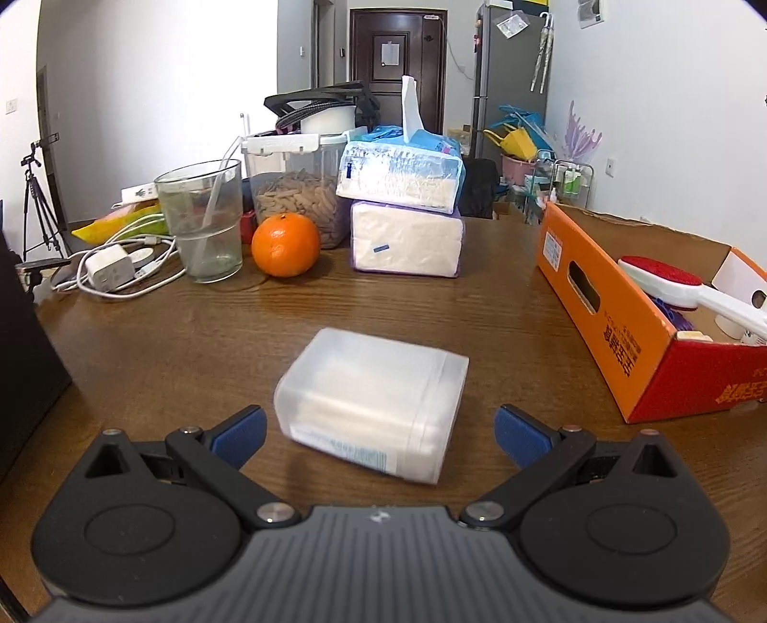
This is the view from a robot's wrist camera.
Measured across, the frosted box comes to 8.3 cm.
